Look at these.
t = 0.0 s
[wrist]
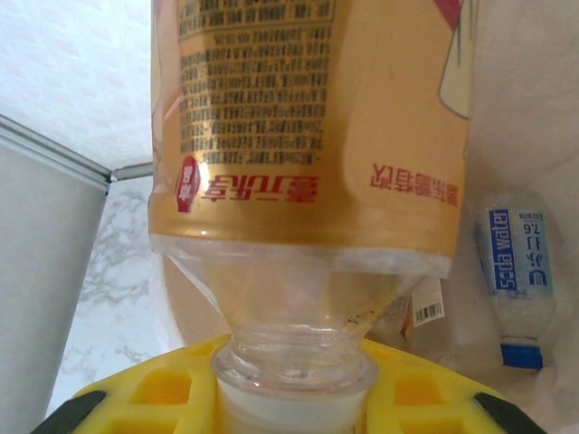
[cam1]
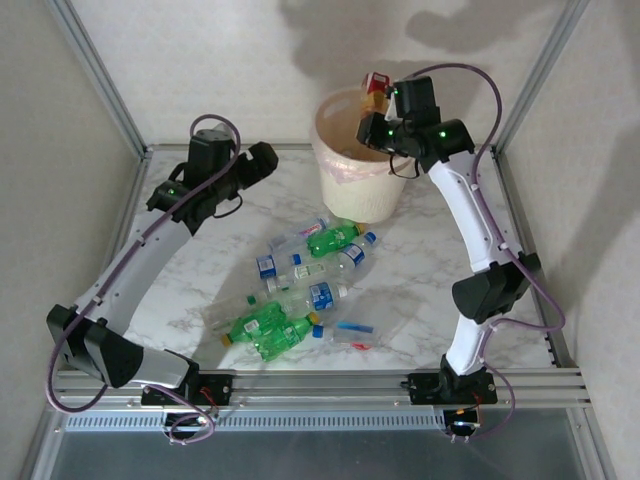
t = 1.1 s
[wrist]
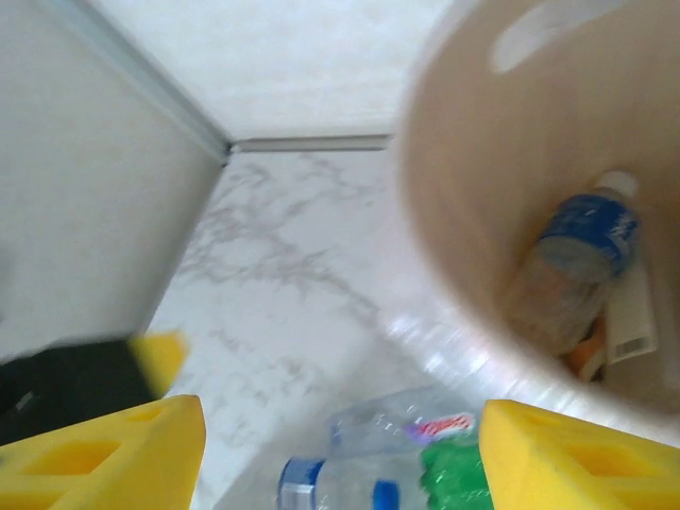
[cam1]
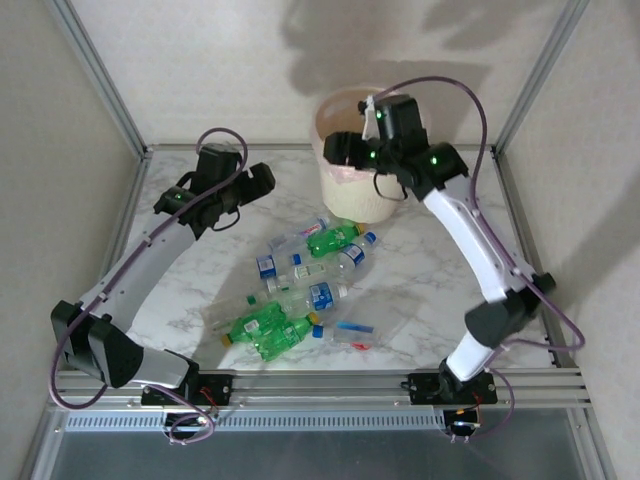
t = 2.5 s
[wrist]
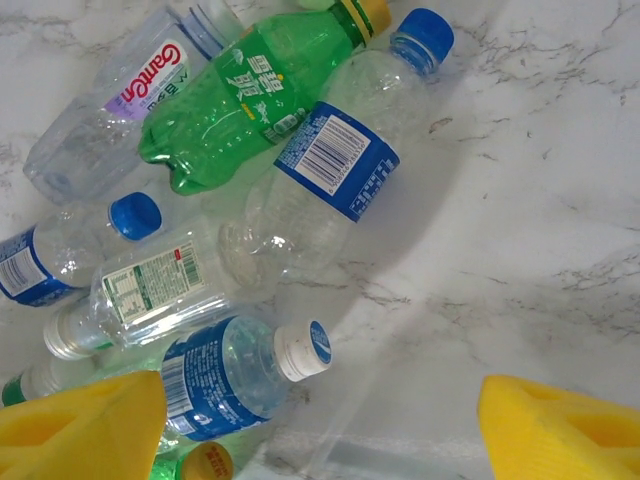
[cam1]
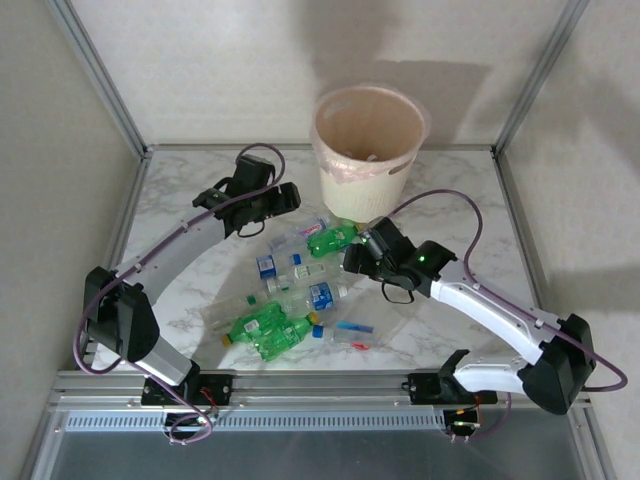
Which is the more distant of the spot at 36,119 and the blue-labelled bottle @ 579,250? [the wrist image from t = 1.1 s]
The spot at 36,119
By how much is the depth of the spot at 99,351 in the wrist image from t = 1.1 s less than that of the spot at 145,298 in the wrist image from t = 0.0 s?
0.404 meters
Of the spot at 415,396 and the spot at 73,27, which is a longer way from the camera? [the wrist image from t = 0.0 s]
The spot at 73,27
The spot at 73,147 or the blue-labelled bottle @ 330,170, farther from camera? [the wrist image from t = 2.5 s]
The spot at 73,147
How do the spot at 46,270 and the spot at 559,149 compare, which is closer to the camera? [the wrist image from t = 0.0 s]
The spot at 559,149
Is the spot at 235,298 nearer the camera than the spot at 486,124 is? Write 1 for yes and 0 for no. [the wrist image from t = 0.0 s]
1
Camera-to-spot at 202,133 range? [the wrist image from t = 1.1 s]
0.801 meters
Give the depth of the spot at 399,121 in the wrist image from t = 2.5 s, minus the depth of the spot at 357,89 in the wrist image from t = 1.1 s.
-0.364 meters
